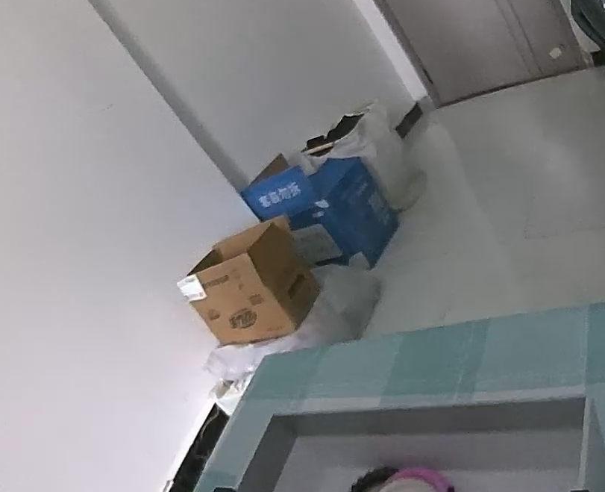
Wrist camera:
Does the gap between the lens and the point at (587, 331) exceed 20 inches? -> no
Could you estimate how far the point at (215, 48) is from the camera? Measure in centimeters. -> about 145.6 centimeters
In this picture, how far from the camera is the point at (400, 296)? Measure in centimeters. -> about 113.8 centimeters
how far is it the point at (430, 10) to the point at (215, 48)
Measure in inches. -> about 47.2 inches
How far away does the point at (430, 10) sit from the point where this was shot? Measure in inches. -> about 81.4 inches
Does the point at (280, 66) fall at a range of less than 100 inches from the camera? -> yes
